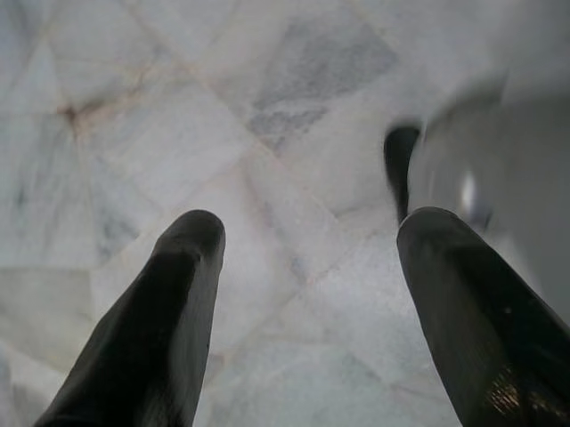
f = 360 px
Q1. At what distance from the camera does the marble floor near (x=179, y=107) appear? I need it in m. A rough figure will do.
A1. 0.59 m

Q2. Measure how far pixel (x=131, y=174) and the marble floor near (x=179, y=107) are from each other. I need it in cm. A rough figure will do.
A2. 15 cm

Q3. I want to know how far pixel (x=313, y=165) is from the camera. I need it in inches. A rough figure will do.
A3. 22 in

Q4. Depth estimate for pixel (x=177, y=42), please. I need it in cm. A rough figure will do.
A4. 56 cm

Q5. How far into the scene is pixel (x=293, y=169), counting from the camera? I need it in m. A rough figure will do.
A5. 0.57 m

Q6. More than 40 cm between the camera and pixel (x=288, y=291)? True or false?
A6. true

